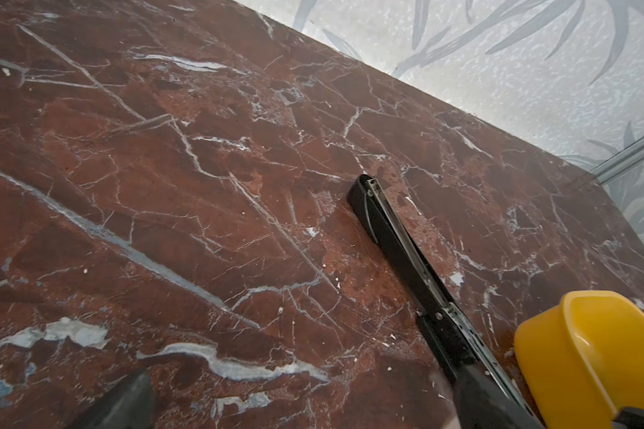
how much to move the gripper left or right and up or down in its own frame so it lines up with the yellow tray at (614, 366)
35.7 centimeters to the right, 21.5 centimeters down.
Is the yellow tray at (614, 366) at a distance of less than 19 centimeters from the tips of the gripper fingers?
No.
